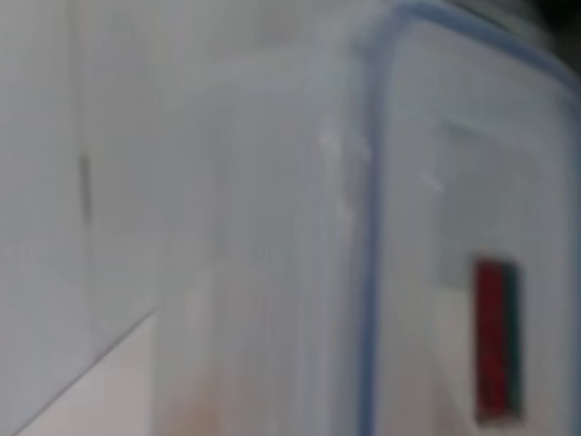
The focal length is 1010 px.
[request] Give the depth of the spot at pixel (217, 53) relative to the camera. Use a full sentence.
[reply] Judging by eye, the spot at pixel (217, 53) is 81.4 centimeters from the camera.
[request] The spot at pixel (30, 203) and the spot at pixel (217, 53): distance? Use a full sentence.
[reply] A string stretched from the spot at pixel (30, 203) to the spot at pixel (217, 53) would measure 28.4 centimeters.
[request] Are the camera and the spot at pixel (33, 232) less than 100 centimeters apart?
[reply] Yes
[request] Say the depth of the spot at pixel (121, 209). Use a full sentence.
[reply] Seen from the camera, the spot at pixel (121, 209) lies at a depth of 68.9 centimeters.
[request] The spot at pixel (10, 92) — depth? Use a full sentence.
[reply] The spot at pixel (10, 92) appears at a camera distance of 53.6 centimeters.
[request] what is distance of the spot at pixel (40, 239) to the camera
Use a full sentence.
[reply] The distance from the camera to the spot at pixel (40, 239) comes out to 59.1 centimeters.
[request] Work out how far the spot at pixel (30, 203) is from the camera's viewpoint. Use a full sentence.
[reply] The depth of the spot at pixel (30, 203) is 57.4 centimeters.
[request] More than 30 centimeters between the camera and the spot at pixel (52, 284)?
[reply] Yes
